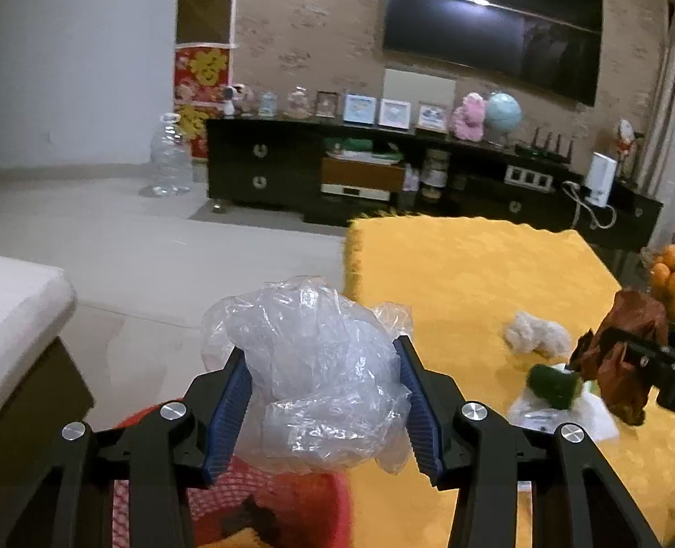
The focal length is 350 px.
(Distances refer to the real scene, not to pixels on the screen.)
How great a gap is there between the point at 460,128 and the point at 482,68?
425mm

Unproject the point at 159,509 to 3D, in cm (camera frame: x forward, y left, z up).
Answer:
(4.5, 3.1, -4.2)

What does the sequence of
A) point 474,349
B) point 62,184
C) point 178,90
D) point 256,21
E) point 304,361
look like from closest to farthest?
1. point 304,361
2. point 474,349
3. point 256,21
4. point 178,90
5. point 62,184

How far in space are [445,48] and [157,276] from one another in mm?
1565

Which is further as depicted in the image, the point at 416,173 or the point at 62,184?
the point at 62,184

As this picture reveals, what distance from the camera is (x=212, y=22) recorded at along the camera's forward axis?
135.7 centimetres

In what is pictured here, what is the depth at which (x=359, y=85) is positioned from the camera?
1.559 metres

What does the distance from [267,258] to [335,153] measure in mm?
539

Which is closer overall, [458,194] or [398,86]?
[458,194]

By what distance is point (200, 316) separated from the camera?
93.3 cm

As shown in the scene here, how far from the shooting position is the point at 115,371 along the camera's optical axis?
2.351ft

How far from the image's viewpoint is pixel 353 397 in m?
0.096

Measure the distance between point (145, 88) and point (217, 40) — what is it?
1.772 feet

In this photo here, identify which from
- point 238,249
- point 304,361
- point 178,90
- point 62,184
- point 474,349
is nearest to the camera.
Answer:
point 304,361

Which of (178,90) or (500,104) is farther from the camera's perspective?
(178,90)

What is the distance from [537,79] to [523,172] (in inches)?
23.72

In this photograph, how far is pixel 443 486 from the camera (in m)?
0.065

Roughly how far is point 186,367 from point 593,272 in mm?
939

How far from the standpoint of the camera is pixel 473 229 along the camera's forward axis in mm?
654

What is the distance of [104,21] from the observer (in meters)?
1.302

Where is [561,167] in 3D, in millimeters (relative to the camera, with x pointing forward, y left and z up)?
(1257, -1004, 457)

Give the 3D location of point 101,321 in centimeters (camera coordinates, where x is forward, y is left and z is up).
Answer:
(85.1, 69.4, -14.7)

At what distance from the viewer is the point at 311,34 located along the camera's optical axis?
1424 mm
